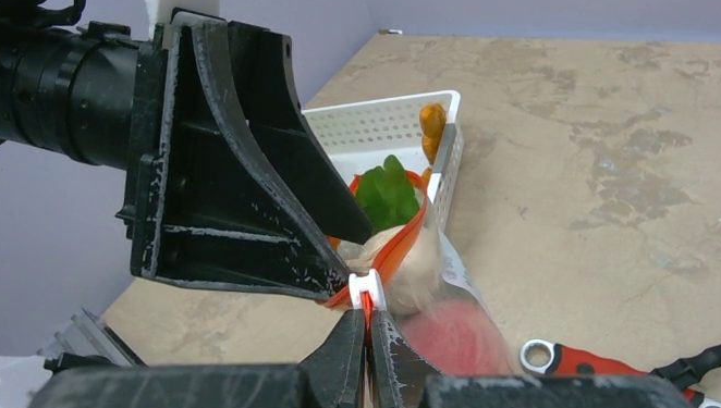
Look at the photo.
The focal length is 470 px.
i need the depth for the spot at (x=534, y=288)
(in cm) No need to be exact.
about 46 cm
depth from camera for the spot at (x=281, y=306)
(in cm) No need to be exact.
about 57 cm
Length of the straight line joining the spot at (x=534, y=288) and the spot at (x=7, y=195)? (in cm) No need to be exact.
about 64 cm
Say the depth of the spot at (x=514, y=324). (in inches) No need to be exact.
about 17 in
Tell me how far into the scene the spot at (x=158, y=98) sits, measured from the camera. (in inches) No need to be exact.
about 7 in
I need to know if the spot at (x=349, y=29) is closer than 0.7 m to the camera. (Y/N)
N
